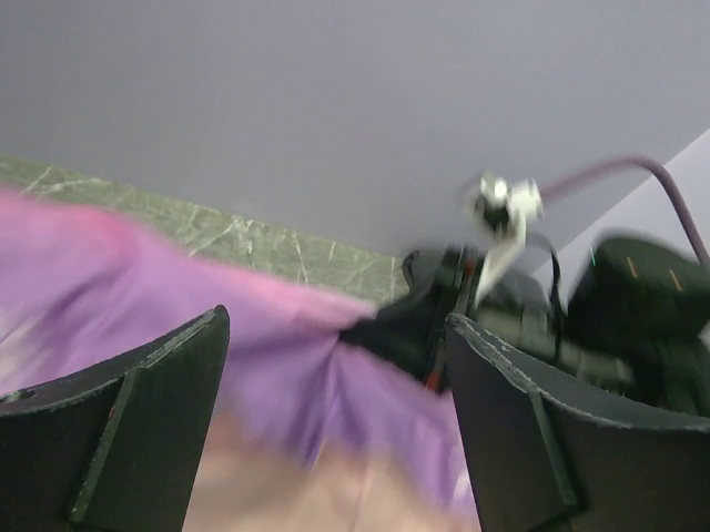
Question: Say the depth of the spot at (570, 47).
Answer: 657 mm

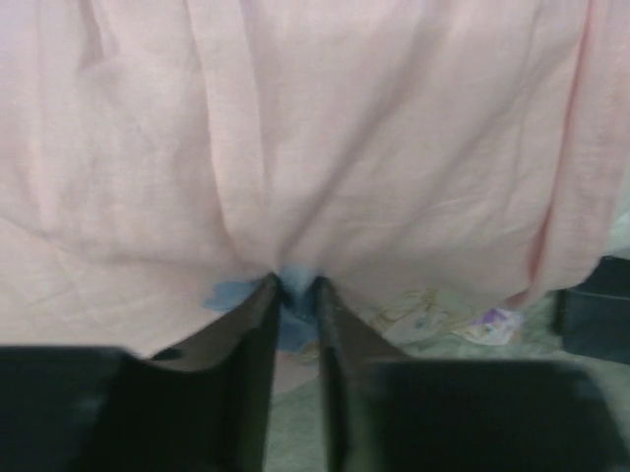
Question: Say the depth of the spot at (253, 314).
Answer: 102 mm

